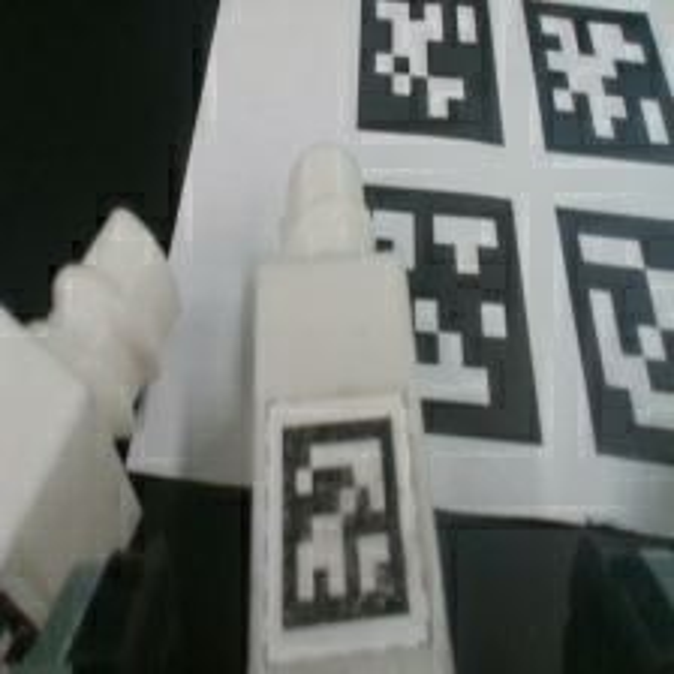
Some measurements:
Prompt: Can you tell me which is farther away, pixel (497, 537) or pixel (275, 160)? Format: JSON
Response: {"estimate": "pixel (275, 160)"}

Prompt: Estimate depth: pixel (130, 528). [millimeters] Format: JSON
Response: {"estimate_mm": 105}

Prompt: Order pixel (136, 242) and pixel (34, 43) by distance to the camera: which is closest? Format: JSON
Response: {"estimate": "pixel (136, 242)"}

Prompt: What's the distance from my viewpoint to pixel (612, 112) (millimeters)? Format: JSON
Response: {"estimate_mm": 161}

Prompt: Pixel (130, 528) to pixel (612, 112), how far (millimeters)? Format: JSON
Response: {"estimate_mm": 162}

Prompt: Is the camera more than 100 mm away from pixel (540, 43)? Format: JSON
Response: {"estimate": true}

